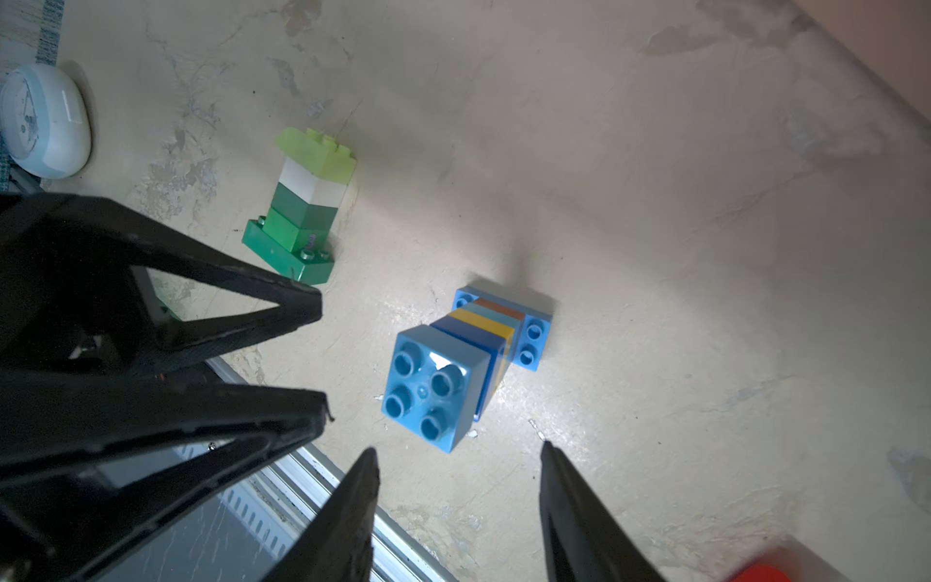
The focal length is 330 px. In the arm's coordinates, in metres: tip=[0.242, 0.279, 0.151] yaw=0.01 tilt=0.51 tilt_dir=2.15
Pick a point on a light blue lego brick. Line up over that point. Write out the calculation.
Light blue lego brick: at (441, 368)
Spot straight below the gripper: (515, 366)
Error right in the image ≈ -0.012 m
Error up in the image ≈ 0.025 m
Image right, in the arm's axes = (cos(yaw), sin(yaw)) = (cos(0.01), sin(0.01)) = (1.000, 0.010)
Image up, in the arm's axes = (-sin(yaw), cos(yaw)) = (-0.010, 1.000)
Move = error right × image right + error up × image up = -0.012 × (1.000, 0.010) + 0.025 × (-0.010, 1.000) = (-0.012, 0.025) m
New position = tip + move = (0.242, 0.279) + (-0.012, 0.025) = (0.230, 0.304) m
Distance to move = √((-0.012)² + 0.025²) = 0.028 m
Lined up before moving (within 0.02 m)? 0.028 ≥ 0.02, so no
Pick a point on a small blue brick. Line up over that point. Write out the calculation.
Small blue brick: at (535, 332)
Spot straight below the gripper: (515, 366)
Error right in the image ≈ 0.012 m
Error up in the image ≈ 0.022 m
Image right, in the arm's axes = (cos(yaw), sin(yaw)) = (cos(0.01), sin(0.01)) = (1.000, 0.010)
Image up, in the arm's axes = (-sin(yaw), cos(yaw)) = (-0.010, 1.000)
Move = error right × image right + error up × image up = 0.012 × (1.000, 0.010) + 0.022 × (-0.010, 1.000) = (0.012, 0.022) m
New position = tip + move = (0.242, 0.279) + (0.012, 0.022) = (0.254, 0.301) m
Distance to move = √(0.012² + 0.022²) = 0.025 m
Lined up before moving (within 0.02 m)? 0.025 ≥ 0.02, so no
